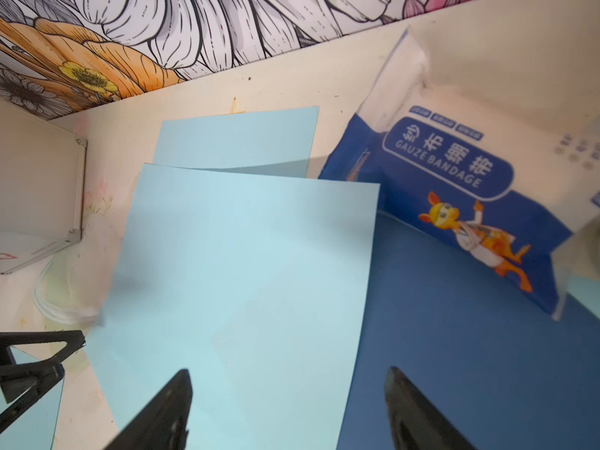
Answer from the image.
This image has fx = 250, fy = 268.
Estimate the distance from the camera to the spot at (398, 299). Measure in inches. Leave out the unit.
6.5
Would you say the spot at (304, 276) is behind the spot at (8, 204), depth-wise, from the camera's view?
no
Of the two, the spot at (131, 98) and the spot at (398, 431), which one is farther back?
spot at (131, 98)
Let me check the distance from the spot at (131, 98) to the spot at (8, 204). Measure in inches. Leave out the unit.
7.6
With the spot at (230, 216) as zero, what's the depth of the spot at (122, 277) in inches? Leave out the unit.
2.1
